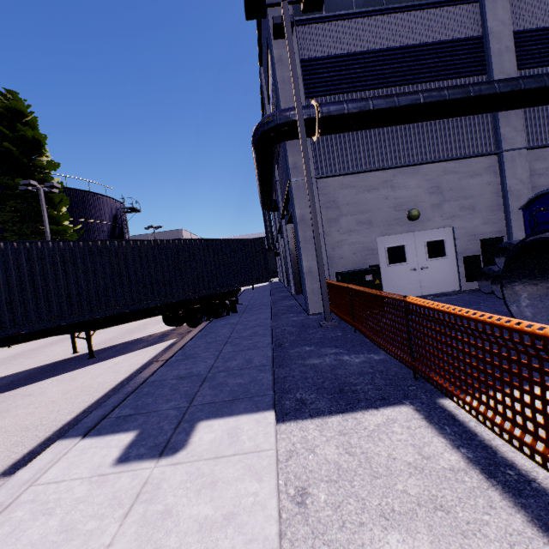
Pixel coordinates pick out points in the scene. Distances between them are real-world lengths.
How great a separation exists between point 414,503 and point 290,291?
1704 cm

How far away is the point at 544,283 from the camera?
5.48 metres

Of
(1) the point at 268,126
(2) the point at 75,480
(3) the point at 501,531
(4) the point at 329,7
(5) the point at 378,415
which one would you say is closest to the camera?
(3) the point at 501,531

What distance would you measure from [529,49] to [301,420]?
15.6 metres

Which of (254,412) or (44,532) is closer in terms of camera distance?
(44,532)

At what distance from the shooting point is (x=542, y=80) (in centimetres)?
899

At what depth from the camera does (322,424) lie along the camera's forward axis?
3367 millimetres

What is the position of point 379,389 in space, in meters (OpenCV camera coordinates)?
(1.54, 1.68, 4.04)

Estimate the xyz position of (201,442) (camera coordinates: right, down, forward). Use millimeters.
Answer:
(-830, 1897, 3105)

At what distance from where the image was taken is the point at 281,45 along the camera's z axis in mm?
10055

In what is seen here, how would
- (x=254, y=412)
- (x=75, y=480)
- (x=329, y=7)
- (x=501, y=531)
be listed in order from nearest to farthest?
(x=501, y=531), (x=75, y=480), (x=254, y=412), (x=329, y=7)

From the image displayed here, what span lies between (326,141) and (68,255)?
948cm

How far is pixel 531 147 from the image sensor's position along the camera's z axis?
1026 cm

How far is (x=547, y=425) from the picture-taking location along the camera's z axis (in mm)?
2111

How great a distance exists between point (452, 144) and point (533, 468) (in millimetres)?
11445

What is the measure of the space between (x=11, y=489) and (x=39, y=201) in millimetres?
25872

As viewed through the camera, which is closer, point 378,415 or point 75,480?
point 75,480

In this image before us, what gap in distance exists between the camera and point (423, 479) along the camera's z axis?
236 centimetres

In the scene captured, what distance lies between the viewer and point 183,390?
4629 millimetres

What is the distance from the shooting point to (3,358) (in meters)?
11.1

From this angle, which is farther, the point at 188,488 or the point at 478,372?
the point at 478,372

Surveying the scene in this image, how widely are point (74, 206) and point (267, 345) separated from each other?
1121 inches

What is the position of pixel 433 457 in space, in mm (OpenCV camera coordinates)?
(1499, 1725, 2586)
